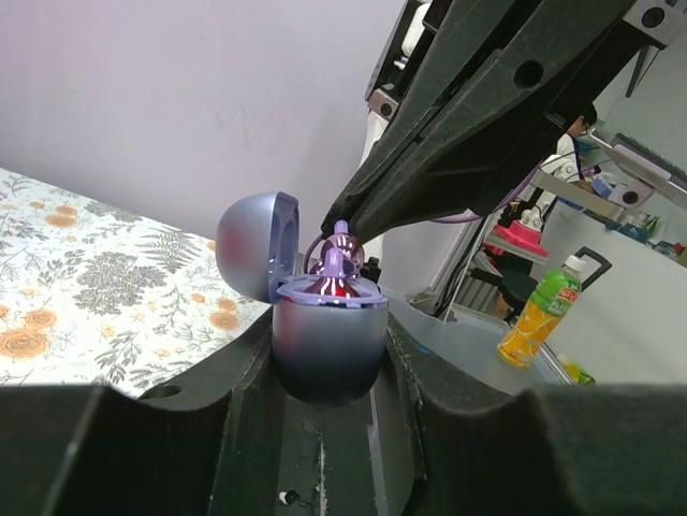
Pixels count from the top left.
from the fingertips, is the lavender charging case located at [327, 338] under 10 cm away
Answer:
Yes
